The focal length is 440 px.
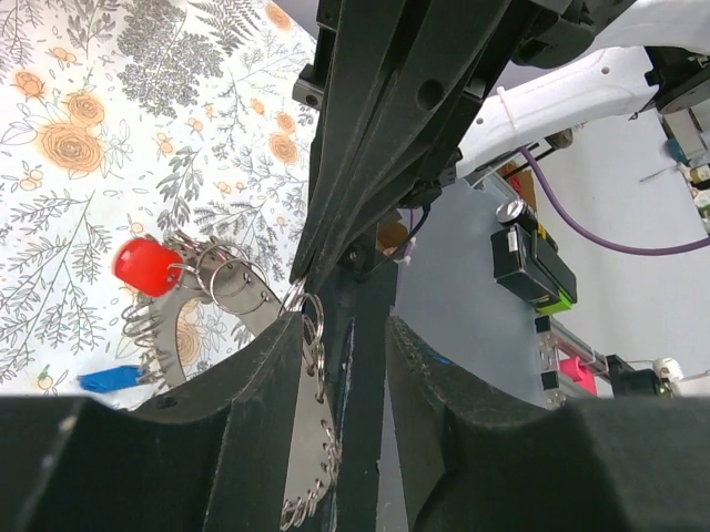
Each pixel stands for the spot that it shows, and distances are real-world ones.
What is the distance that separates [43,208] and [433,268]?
18.53 inches

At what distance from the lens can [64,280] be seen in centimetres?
30.2

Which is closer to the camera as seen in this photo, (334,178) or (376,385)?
(334,178)

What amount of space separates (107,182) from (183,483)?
0.357m

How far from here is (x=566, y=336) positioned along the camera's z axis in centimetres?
83.9

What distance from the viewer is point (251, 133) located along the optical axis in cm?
47.4

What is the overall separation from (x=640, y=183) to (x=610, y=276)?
0.572 metres

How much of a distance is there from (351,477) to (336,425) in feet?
0.162

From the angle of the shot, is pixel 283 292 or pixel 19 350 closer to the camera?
pixel 19 350

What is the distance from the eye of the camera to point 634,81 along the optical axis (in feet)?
1.290

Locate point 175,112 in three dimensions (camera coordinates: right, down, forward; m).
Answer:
(-0.164, -0.151, 0.415)

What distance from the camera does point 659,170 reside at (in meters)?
2.347

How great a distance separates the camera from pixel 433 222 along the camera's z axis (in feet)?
2.221

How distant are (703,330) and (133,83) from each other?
241.7cm

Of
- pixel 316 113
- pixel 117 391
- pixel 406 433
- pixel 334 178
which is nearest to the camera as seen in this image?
pixel 406 433

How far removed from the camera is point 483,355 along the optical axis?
2.112 ft

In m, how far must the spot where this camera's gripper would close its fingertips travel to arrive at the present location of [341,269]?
0.349

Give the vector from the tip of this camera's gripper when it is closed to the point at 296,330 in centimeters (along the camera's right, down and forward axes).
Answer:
(-1.3, 0.0, -2.0)

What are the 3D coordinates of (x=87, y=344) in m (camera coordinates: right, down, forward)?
(-0.179, 0.051, 0.298)

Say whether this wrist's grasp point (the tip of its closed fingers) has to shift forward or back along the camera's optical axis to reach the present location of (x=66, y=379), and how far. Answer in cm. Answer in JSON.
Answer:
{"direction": "forward", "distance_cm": 13.3}

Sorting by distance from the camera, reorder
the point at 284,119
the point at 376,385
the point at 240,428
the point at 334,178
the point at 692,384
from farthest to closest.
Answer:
1. the point at 692,384
2. the point at 284,119
3. the point at 376,385
4. the point at 334,178
5. the point at 240,428

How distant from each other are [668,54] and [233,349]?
0.464m

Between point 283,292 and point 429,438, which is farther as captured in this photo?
point 283,292

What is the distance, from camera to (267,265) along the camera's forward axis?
1.403 feet

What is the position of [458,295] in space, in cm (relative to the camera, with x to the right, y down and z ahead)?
(16.9, 3.8, 65.4)

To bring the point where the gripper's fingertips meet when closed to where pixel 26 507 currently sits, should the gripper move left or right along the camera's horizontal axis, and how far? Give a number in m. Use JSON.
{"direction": "left", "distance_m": 0.020}

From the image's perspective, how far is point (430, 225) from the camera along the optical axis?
2.190ft
